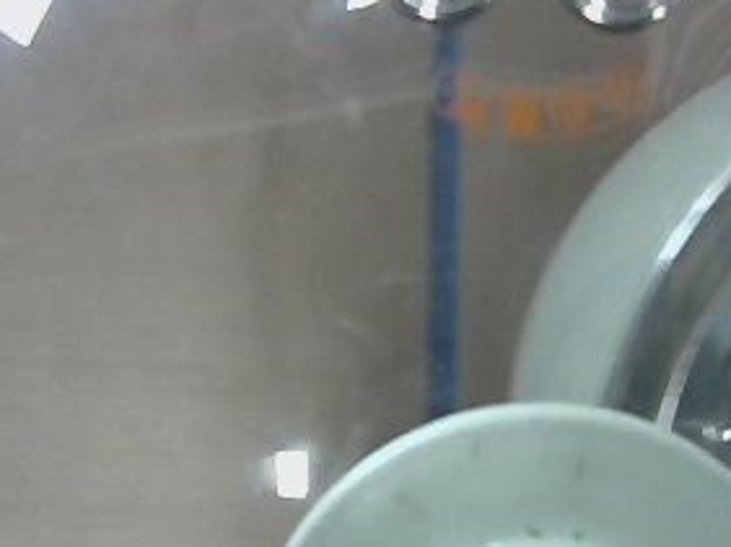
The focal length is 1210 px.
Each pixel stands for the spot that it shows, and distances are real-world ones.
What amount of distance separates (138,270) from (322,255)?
5.8 centimetres

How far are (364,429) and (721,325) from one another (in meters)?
0.209

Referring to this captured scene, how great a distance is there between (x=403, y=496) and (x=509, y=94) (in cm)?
26.0

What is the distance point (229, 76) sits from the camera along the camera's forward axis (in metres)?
0.383

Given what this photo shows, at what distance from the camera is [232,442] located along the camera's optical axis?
394 millimetres

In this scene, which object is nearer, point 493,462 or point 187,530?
point 493,462

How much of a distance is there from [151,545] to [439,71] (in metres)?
0.179

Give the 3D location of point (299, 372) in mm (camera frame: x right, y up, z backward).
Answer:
(-21, -32, -392)

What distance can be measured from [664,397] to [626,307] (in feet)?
0.057

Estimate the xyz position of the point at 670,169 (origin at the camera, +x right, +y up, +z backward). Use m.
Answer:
(0.052, 0.018, -0.207)

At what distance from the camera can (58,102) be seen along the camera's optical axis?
0.383 meters

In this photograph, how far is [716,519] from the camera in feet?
0.456

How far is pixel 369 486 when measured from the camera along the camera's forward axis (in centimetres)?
14.0

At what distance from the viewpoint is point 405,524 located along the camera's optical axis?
5.49 inches

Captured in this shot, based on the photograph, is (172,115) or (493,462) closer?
(493,462)

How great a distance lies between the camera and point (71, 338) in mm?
393

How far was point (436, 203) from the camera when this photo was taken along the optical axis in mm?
387

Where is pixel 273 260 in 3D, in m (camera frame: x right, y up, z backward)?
(-0.029, 0.004, -0.389)

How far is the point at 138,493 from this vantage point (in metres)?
0.396
